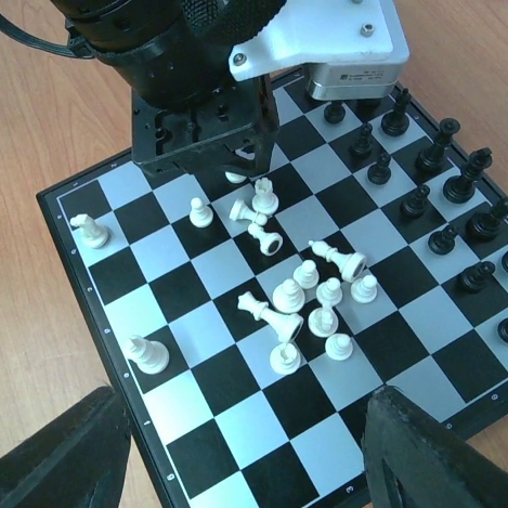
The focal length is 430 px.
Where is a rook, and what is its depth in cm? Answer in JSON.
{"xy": [144, 353], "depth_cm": 22.6}
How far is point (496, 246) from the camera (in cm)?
26.9
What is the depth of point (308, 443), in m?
0.235
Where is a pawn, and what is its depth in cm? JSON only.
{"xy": [202, 212], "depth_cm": 28.6}
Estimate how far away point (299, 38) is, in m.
0.175
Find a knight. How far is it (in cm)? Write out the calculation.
Location: (89, 228)
Opposite edges: (70, 219), (106, 242)
Size in pixels = sqrt((106 - 70)^2 + (242 - 219)^2) = 43 px
Real size ≈ 2.7 cm
Distance = focal length * real size / size in pixels = 430 * 2.7 / 43 = 27.0 cm
